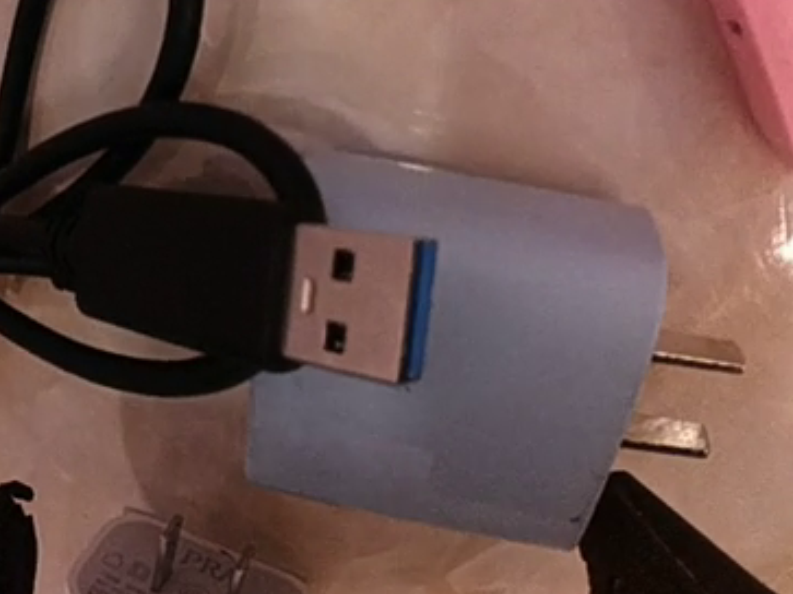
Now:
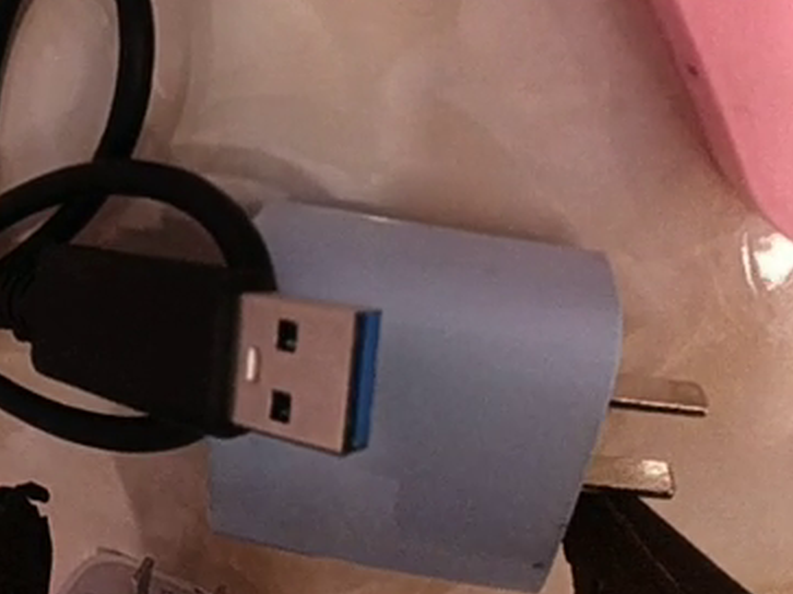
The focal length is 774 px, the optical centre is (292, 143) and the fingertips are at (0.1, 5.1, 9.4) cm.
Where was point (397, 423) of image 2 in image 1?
[441, 366]
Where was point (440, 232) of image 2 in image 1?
[485, 183]
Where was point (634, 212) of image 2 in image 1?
[673, 170]
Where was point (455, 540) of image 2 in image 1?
[494, 492]
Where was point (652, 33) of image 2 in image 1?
out of view
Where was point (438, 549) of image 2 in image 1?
[476, 501]
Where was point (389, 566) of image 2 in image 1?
[427, 520]
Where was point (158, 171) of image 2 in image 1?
[207, 113]
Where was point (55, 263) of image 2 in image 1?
[104, 201]
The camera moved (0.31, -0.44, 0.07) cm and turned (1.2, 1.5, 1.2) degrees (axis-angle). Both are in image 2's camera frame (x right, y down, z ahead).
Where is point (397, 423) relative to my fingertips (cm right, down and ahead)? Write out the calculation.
Same point in image 1: (441, 366)
Lens distortion: too large to triangulate
Depth by eye ≈ 7.5 cm
Right of the camera = (x - centre x) × depth / focal length = (397 - 292) × 7.5 / 774 = 1.0 cm
Down from the camera = (y - centre y) × depth / focal length = (423 - 143) × 7.5 / 774 = 2.7 cm
From the fingertips = (right, down, depth) - fingertips = (1.0, 2.7, 7.5) - (0.1, 5.1, 9.4) = (0.9, -2.4, -1.9) cm
Between the fingers? no
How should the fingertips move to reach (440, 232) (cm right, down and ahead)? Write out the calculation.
Same point in image 1: (485, 183)
Lens distortion: small
With the camera's turn undone = (485, 183) rotated by (-1.2, -1.5, -1.2) degrees = (465, 195)
Parallax in y = 195 - 232 = -37 px
Pixels from centre = 195 - 143 = 52 px
Depth = (focal length × move down - pixels from centre × move ahead) / parallax = (774 × (-0.44) - 52 × 0.07) / (-37) = (-340.56 - 3.64) / (-37) = -344.2 / (-37) = 9.3 cm
Right of the camera = (x - centre x) × depth / focal length = (440 - 292) × 9.3 / 774 = 1.8 cm
Down from the camera = (y - centre y) × depth / focal length = (232 - 143) × 9.3 / 774 = 1.1 cm
From the fingertips = (right, down, depth) - fingertips = (1.8, 1.1, 9.3) - (0.1, 5.1, 9.4) = (1.7, -4.0, -0.1) cm
Between the fingers? no
